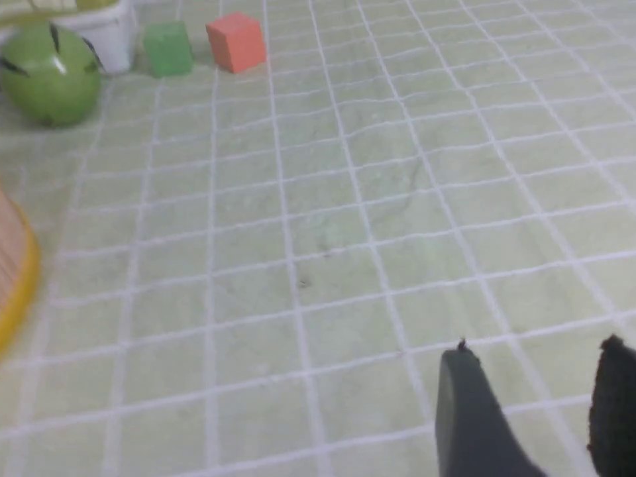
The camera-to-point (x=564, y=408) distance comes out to 255 millimetres.
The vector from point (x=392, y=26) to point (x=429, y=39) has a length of 51 millimetres.
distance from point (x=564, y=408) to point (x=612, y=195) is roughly 154 millimetres
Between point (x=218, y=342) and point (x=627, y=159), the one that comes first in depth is point (x=218, y=342).
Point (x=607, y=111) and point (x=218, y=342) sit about 310 millimetres from each other.
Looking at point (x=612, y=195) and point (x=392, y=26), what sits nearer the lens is point (x=612, y=195).
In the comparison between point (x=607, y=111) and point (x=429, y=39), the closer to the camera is point (x=607, y=111).
